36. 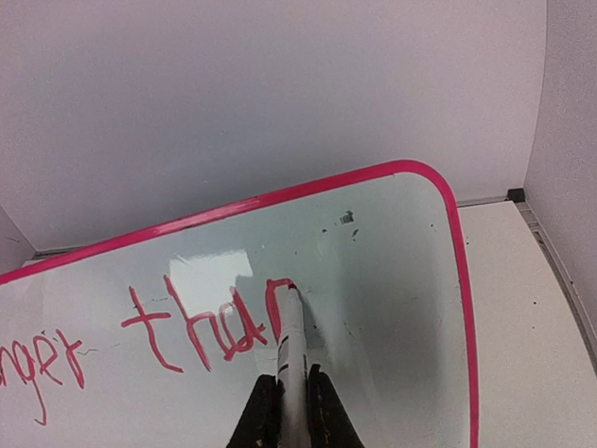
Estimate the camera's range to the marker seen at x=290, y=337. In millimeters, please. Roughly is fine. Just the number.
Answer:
111
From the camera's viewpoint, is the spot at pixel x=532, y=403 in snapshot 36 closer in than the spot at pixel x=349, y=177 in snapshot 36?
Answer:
Nope.
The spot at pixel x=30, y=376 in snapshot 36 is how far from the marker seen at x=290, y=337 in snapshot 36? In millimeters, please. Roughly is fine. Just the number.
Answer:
181
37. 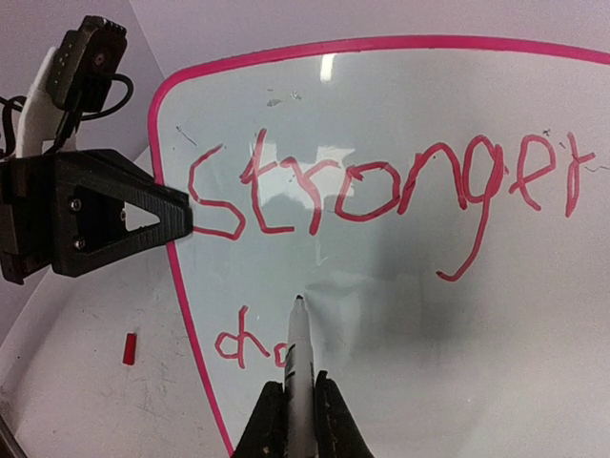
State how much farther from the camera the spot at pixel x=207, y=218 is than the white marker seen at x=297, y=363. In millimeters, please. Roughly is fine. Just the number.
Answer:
51
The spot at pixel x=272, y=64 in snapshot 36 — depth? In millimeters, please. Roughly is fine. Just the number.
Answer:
384
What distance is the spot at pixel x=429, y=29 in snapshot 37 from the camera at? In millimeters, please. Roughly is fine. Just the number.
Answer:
395
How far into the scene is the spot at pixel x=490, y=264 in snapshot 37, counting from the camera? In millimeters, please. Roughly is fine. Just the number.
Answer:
134
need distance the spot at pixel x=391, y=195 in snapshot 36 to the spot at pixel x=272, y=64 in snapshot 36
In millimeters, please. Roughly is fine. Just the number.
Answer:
320
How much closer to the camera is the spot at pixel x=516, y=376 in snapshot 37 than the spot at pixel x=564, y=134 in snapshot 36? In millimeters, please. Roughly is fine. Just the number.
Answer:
177
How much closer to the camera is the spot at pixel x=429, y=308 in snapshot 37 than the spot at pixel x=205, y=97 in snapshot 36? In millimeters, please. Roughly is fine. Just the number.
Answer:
272
